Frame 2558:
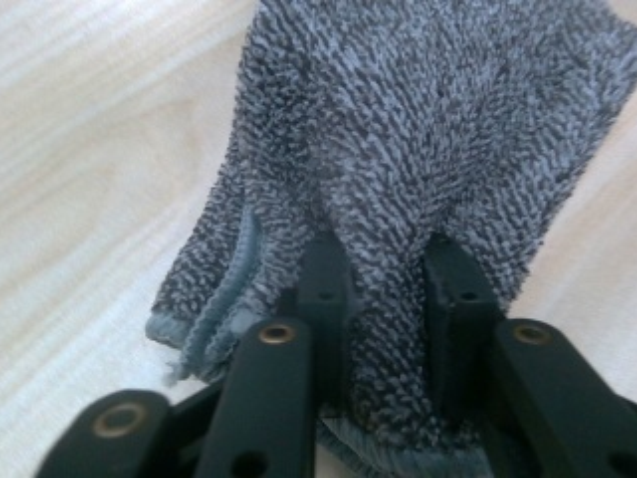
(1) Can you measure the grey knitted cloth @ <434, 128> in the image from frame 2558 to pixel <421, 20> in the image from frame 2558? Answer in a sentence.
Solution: The straight-line distance between the grey knitted cloth @ <434, 128> in the image from frame 2558 and pixel <421, 20> in the image from frame 2558 is 2.6 cm.
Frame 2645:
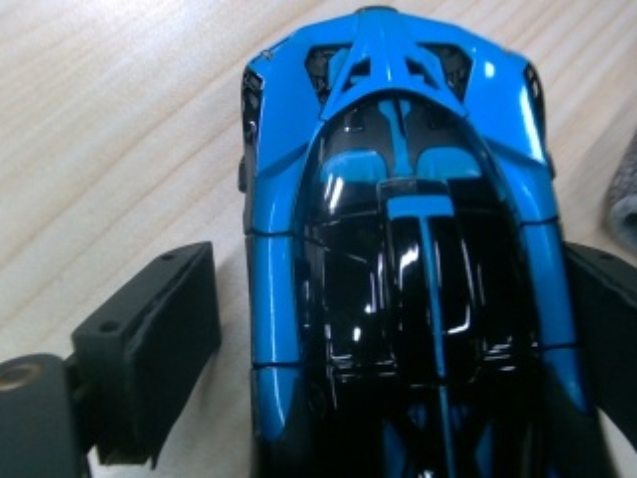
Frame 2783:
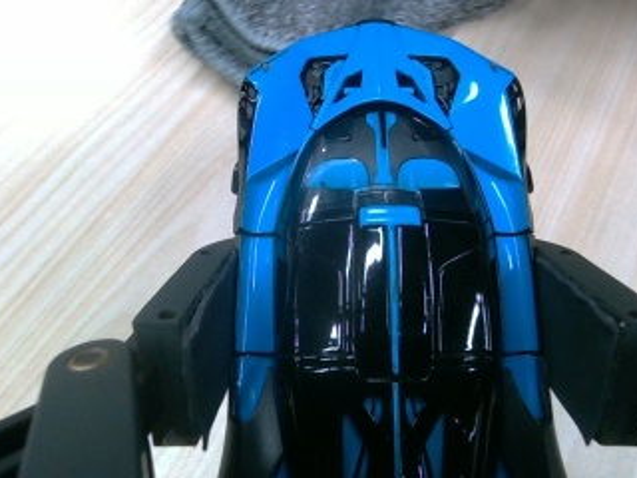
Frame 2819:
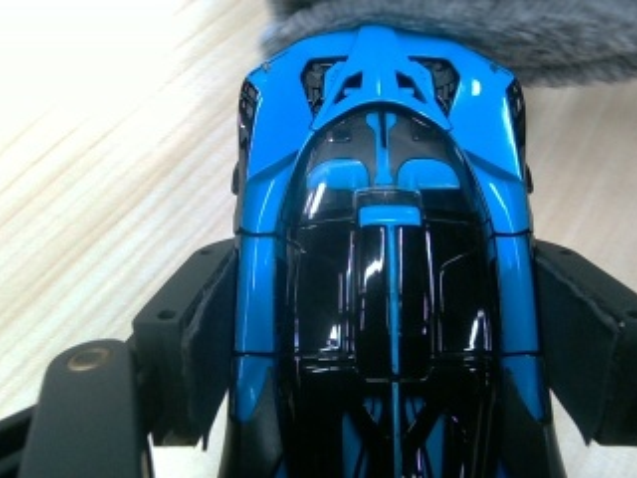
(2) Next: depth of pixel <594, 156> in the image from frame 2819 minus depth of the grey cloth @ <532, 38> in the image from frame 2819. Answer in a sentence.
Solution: From the viewpoint, pixel <594, 156> in the image from frame 2819 is farther than the grey cloth @ <532, 38> in the image from frame 2819 by approximately 5.7 cm.
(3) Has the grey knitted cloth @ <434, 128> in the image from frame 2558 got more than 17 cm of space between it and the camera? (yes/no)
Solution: No
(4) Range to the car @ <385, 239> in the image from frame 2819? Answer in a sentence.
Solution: Measured from the camera, the car @ <385, 239> in the image from frame 2819 is 7.2 cm away.
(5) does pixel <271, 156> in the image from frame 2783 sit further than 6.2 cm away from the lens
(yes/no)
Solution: Yes
